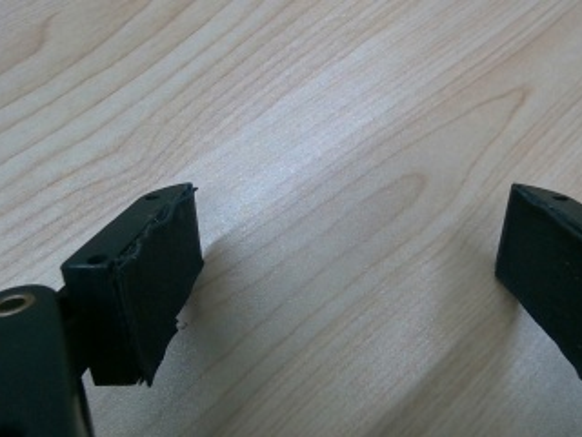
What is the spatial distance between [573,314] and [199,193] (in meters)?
0.094

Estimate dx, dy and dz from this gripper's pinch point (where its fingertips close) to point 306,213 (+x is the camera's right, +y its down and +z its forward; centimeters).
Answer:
(-0.9, 0.3, 0.4)

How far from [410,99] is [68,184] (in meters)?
0.107

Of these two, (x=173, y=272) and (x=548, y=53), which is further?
(x=548, y=53)

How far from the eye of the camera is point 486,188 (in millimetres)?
110

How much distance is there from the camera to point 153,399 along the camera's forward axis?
9.5 centimetres

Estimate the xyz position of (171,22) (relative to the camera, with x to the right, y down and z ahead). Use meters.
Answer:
(-0.042, -0.070, 0.144)

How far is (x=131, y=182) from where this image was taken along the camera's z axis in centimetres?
11.8

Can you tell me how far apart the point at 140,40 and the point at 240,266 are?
9.1 centimetres

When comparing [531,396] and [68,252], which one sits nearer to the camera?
[531,396]

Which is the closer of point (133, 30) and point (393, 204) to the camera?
point (393, 204)

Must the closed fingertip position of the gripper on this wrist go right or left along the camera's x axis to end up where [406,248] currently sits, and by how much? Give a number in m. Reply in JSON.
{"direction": "right", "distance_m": 0.018}

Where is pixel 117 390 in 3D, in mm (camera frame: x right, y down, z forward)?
(-41, 41, 96)

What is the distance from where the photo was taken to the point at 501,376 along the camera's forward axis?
0.090 metres

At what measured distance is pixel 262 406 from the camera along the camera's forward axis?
0.303ft

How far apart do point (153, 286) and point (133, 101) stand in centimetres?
7.9

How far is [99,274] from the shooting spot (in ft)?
0.209

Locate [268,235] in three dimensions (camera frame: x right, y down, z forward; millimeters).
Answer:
(-6, 5, 109)

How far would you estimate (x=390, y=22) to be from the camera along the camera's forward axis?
138 mm

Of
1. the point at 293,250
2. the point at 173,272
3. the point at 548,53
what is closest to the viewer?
the point at 173,272

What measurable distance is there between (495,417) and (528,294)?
1.21 inches

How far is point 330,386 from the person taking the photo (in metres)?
0.093

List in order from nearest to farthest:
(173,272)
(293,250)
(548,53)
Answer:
(173,272), (293,250), (548,53)

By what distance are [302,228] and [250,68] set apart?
0.061m

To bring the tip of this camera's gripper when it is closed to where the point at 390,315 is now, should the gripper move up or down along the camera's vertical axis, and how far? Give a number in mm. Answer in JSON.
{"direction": "down", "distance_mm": 29}

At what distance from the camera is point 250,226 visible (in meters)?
0.110

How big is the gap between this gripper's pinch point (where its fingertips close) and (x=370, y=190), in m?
0.011
